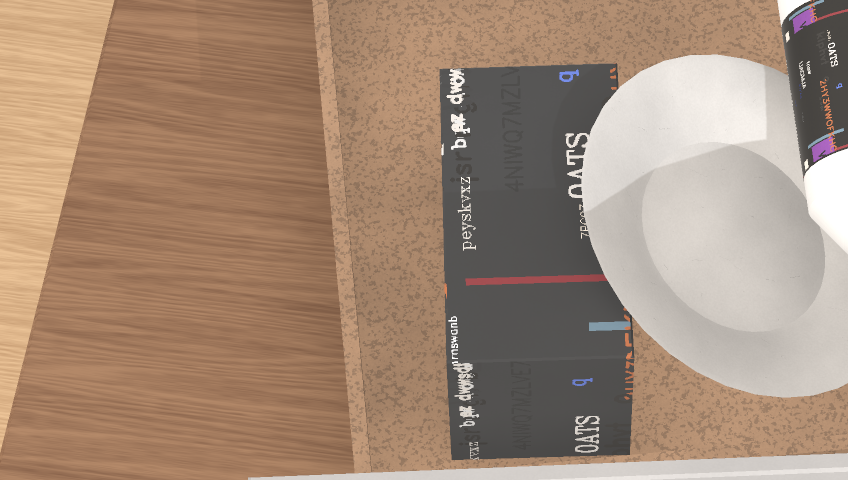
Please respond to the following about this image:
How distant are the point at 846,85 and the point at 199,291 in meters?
0.273

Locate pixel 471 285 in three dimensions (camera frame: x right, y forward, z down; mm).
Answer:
(18, 1206, 17)

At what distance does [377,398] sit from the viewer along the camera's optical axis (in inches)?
50.01

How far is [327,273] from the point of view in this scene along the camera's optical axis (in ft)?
4.283

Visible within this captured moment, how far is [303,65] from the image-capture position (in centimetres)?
135.9

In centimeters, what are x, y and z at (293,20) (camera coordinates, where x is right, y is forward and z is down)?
(-5.5, 137.1, -9.2)

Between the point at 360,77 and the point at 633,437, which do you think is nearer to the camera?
the point at 633,437

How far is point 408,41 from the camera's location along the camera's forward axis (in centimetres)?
135.8

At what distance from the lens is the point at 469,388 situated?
3.957ft

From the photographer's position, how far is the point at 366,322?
128.8 centimetres

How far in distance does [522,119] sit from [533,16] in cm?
12.9

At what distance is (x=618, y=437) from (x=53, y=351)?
228 millimetres

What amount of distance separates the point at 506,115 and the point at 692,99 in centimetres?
7.2

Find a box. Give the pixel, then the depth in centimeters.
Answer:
(528, 269), 120.9 centimeters

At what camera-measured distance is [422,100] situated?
1343mm

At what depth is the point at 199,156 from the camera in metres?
1.337

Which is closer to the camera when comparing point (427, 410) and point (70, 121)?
point (427, 410)

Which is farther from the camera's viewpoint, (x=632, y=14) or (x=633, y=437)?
(x=632, y=14)
